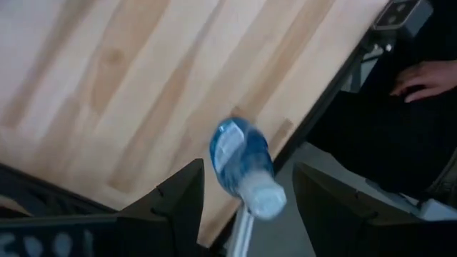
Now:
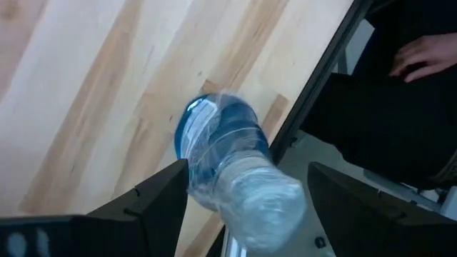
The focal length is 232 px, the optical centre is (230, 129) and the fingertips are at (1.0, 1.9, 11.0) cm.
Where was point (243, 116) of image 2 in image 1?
[259, 145]
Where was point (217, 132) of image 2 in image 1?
[244, 157]
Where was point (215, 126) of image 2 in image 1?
[243, 152]
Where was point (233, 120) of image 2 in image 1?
[254, 147]
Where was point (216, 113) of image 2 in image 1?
[244, 140]
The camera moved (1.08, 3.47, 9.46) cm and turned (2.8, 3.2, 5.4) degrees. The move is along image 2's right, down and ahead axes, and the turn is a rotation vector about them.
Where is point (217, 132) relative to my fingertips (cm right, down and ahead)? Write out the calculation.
Match in image 1: (244, 157)
Lens distortion: small
Without the rotation = (244, 157) rotated by (-2.8, -3.2, -5.4) degrees = (234, 168)
Shift in y = 168 - 132 = 36 px
Pixels from centre = 168 - 129 = 39 px
Depth = (focal length · move down - pixels from centre · move ahead) / shift = (232 · 3.47 - 39 · 9.46) / 36 = (805.04 - 368.94) / 36 = 436.1 / 36 = 12.1 cm
Right of the camera = (x - centre x) · depth / focal length = (217 - 230) · 12.1 / 232 = -0.7 cm
Down from the camera = (y - centre y) · depth / focal length = (132 - 129) · 12.1 / 232 = 0.2 cm
From the fingertips = (right, down, depth) - fingertips = (-0.7, 0.2, 12.1) - (1.0, 1.9, 11.0) = (-1.7, -1.7, 1.1) cm
Is that point where the fingertips would close? no
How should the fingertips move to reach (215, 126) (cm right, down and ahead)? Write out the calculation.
Match in image 1: (243, 152)
Lens distortion: small
Without the rotation = (243, 152) rotated by (-2.8, -3.2, -5.4) degrees = (233, 163)
Shift in y = 163 - 126 = 37 px
Pixels from centre = 163 - 129 = 34 px
Depth = (focal length · move down - pixels from centre · move ahead) / shift = (232 · 3.47 - 34 · 9.46) / 37 = (805.04 - 321.64) / 37 = 483.4 / 37 = 13.1 cm
Right of the camera = (x - centre x) · depth / focal length = (215 - 230) · 13.1 / 232 = -0.8 cm
Down from the camera = (y - centre y) · depth / focal length = (126 - 129) · 13.1 / 232 = -0.2 cm
From the fingertips = (right, down, depth) - fingertips = (-0.8, -0.2, 13.1) - (1.0, 1.9, 11.0) = (-1.8, -2.1, 2.1) cm
Is that point where the fingertips would close? no
